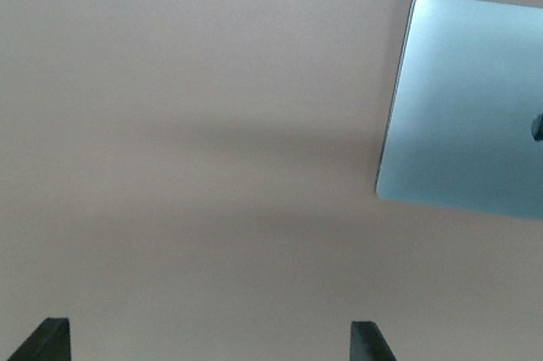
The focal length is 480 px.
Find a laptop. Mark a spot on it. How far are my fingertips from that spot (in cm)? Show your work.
Where the fingertips would meet: pixel (212, 330), depth ≈ 16.4 cm
Laptop: pixel (510, 120), depth ≈ 47.5 cm
Ahead = object depth - fingertip depth = 47.5 - 16.4 = 31.1 cm
Right of the fingertips ≈ 28.0 cm
Down from the fingertips ≈ -9.2 cm
Distance = √(ahead² + right² + down²) = √(31.1² + 28.0² + (-9.2)²) = 42.8 cm
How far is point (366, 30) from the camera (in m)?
0.470
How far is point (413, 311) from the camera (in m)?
0.542
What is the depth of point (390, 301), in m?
0.541
